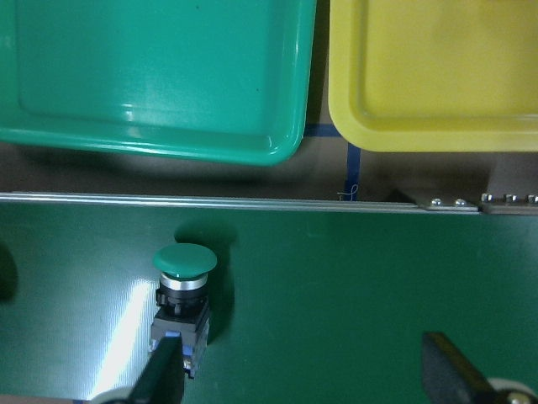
Which way should the end effector shift to line up with the green button, left or right?

left

In this wrist-cam shot, should you move up or down to point straight at the green button?

up

How far does the arm still need to advance before the fingertips are even with the green button in mm? Number only.

79

